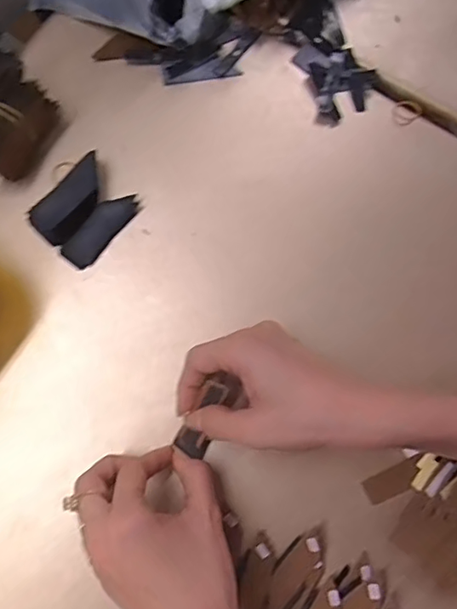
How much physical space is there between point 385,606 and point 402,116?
34.7cm

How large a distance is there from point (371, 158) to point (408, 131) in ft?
0.122

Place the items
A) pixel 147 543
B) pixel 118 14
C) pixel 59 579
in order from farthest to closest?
pixel 118 14 > pixel 59 579 > pixel 147 543

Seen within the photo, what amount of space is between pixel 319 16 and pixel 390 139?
0.119 metres

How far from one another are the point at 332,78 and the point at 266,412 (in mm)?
276

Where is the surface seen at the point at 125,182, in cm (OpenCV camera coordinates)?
(-8.3, -9.8, 42.3)

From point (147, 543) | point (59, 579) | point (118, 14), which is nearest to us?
point (147, 543)

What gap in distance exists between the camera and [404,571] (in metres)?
0.374

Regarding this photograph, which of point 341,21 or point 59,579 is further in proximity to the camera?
point 341,21

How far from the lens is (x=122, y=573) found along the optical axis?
0.309 m

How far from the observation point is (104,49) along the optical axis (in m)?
0.437

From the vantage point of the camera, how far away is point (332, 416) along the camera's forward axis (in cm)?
31.0

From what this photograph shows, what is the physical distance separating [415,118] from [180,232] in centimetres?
20.8

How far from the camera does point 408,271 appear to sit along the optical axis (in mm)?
423

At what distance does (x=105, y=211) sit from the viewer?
0.414 metres

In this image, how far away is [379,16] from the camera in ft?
1.441

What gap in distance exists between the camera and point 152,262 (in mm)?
412

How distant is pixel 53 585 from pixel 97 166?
30.3 centimetres

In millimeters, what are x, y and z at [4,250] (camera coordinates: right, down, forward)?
(-176, -43, 414)

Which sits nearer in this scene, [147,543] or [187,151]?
[147,543]

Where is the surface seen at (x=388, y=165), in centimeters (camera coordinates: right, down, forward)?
(12.5, -10.9, 42.2)

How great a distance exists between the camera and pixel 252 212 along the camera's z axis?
0.420 m

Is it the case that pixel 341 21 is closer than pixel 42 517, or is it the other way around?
pixel 42 517
